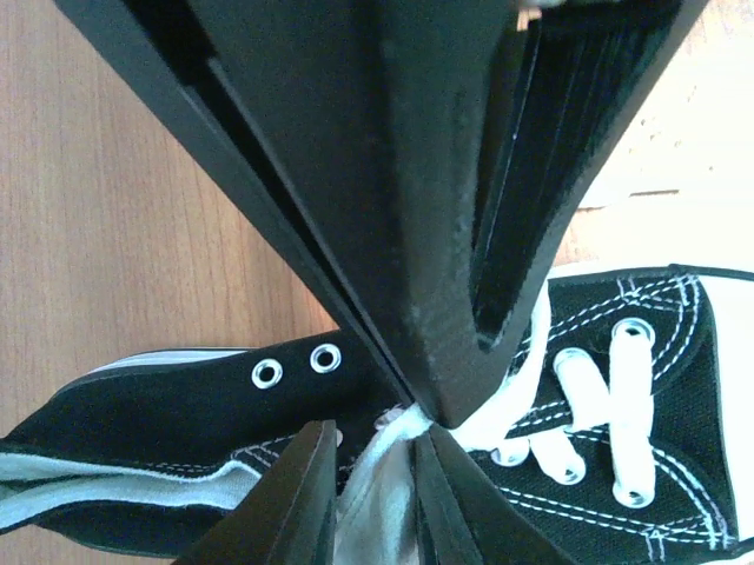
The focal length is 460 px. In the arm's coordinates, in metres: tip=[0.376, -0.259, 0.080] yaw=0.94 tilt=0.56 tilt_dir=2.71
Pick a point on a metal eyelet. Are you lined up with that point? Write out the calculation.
Metal eyelet: at (268, 371)
Spot straight below the gripper: (376, 450)
Gap right in the picture: about -0.035 m
Gap up in the picture: about 0.014 m
Picture right, in the arm's axes = (cos(yaw), sin(yaw)) = (cos(0.94), sin(0.94)) = (0.590, 0.808)
Picture up, in the arm's axes = (-sin(yaw), cos(yaw)) = (-0.808, 0.590)
Move = gap right * picture right + gap up * picture up = -0.035 * (0.590, 0.808) + 0.014 * (-0.808, 0.590) = (-0.032, -0.020) m
Target = tip + move = (0.376, -0.259) + (-0.032, -0.020) = (0.344, -0.279) m
Length of the move = sqrt((-0.032)^2 + (-0.020)^2) = 0.038 m
Lined up (within 0.02 m)? 0.038 >= 0.02, so no
